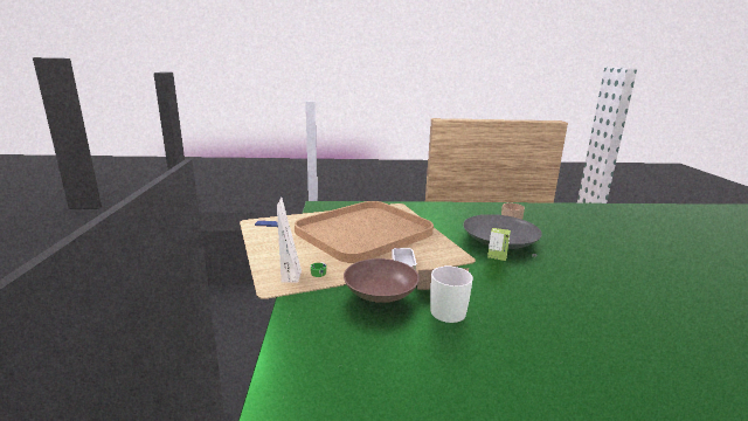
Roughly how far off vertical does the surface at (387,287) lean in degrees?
89°
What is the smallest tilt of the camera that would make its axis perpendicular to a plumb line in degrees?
20°
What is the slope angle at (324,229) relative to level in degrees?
0°
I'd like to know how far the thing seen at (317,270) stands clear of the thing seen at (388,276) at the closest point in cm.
5.8 cm
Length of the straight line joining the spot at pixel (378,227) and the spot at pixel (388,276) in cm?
27.1 cm
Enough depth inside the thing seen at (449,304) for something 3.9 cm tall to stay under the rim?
Yes
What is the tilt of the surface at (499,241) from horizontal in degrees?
90°
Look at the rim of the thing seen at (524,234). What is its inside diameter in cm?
19.1 cm
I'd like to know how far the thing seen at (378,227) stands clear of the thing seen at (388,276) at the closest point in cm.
5.7 cm
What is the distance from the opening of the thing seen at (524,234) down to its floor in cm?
2.5 cm
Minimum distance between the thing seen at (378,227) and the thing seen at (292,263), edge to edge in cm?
8.8 cm
